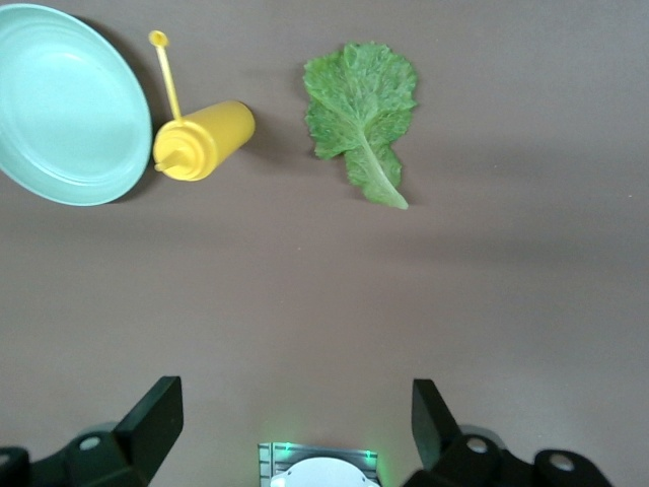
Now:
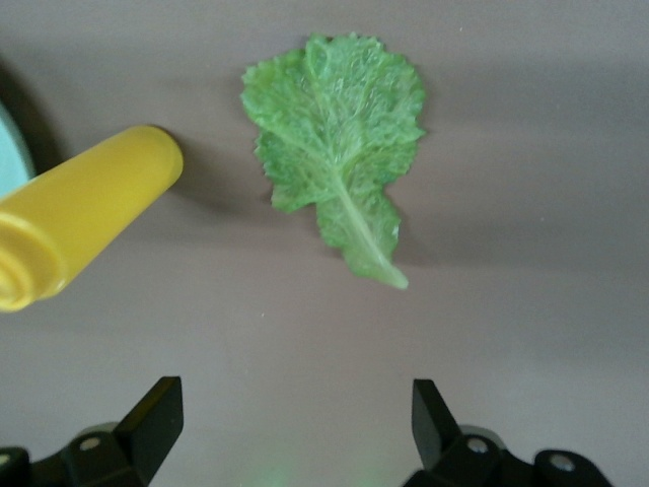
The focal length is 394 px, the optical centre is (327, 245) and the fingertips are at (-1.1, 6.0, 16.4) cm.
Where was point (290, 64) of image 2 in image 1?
[332, 60]
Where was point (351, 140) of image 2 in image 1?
[370, 107]
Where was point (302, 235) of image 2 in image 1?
[333, 181]
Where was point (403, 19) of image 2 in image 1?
[402, 34]
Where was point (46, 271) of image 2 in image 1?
[208, 157]
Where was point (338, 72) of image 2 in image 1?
[363, 64]
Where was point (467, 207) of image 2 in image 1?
[445, 157]
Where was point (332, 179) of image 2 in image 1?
[358, 133]
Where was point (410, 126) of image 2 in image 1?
[407, 98]
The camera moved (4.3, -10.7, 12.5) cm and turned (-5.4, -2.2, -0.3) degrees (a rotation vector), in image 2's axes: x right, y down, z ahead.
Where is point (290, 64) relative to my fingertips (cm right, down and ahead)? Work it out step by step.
In image 1: (332, 60)
Lens distortion: small
Without the rotation = (332, 60) rotated by (5.4, 2.2, 0.3) degrees = (349, 12)
Parallax in x = 349 - 290 = 59 px
Pixels from centre = 349 - 327 = 22 px
Depth = (focal length · move right - pixels from centre · move ahead) / parallax = (394 · 4.3 - 22 · 12.5) / 59 = (1694.2 - 275) / 59 = 1419.2 / 59 = 24.1 cm
Right of the camera = (x - centre x) · depth / focal length = (290 - 327) · 24.1 / 394 = -2.3 cm
Down from the camera = (y - centre y) · depth / focal length = (64 - 245) · 24.1 / 394 = -11.1 cm
From the fingertips = (right, down, depth) - fingertips = (-2.3, -11.1, 24.1) - (-1.1, 6.0, 16.4) = (-1.2, -17.1, 7.7) cm
Between the fingers? no
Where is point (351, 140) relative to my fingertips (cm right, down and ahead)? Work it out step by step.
In image 1: (370, 107)
Lens distortion: small
Without the rotation = (370, 107) rotated by (5.4, 2.2, 0.3) degrees = (388, 63)
Parallax in y = 63 - 140 = -77 px
Pixels from centre = 63 - 245 = -182 px
Depth = (focal length · move down - pixels from centre · move ahead) / parallax = (394 · (-10.7) - (-182) · 12.5) / (-77) = (-4215.8 - (-2275)) / (-77) = -1940.8 / (-77) = 25.2 cm
Right of the camera = (x - centre x) · depth / focal length = (351 - 327) · 25.2 / 394 = 1.5 cm
Down from the camera = (y - centre y) · depth / focal length = (140 - 245) · 25.2 / 394 = -6.7 cm
From the fingertips = (right, down, depth) - fingertips = (1.5, -6.7, 25.2) - (-1.1, 6.0, 16.4) = (2.6, -12.7, 8.8) cm
Between the fingers? no
